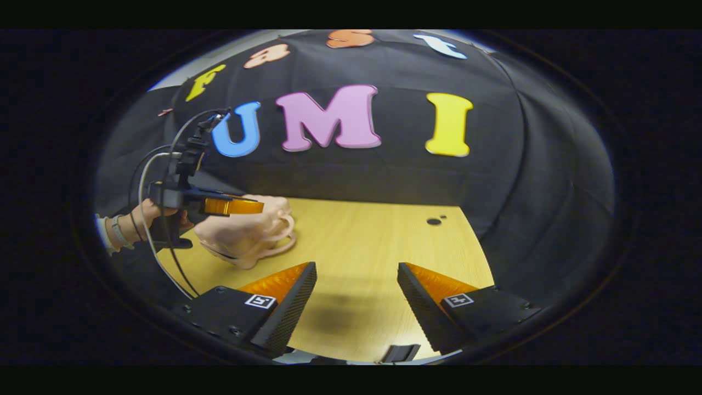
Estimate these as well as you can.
Is the spot at column 467, row 309 further away from the camera than the spot at column 352, row 169? No.
If I drew a straight line from the spot at column 467, row 309 to the spot at column 419, row 287, how long would it be? Use inches. Tell me briefly. Close to 1.9 inches.
I want to know how far the spot at column 347, row 218 is from the camera. Use inches. Tell me briefly. 24.1 inches or so.
How far is the spot at column 259, row 161 from me, looking through this camera? Use inches. Tell me briefly. Maybe 25.5 inches.
